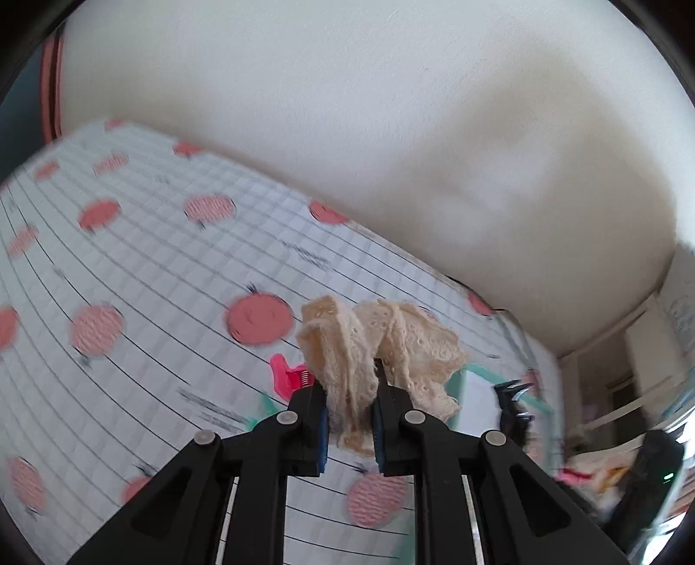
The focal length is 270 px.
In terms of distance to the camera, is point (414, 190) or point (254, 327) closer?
point (254, 327)

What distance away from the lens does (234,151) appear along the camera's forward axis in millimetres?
440

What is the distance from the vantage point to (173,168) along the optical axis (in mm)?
334

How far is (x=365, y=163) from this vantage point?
400mm

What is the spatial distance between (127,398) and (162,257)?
0.164 metres

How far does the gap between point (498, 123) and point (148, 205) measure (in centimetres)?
51.2

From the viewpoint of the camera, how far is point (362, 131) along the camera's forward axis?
1.190 feet

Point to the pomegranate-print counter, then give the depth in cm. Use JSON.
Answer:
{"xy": [130, 270], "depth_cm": 23.0}

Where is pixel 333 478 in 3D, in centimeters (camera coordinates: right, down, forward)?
(-1.2, 16.5, 20.6)

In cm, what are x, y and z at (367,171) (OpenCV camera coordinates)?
(3.5, -21.2, 41.0)

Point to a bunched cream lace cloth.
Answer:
(378,348)

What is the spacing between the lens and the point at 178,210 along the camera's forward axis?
297 mm

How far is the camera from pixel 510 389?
177mm

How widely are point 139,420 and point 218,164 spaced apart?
396 millimetres

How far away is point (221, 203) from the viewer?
0.331 meters

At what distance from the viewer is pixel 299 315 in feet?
0.956

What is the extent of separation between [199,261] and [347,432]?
268mm

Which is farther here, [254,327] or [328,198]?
[328,198]

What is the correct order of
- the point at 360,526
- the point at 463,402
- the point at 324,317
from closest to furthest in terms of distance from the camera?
the point at 324,317, the point at 360,526, the point at 463,402
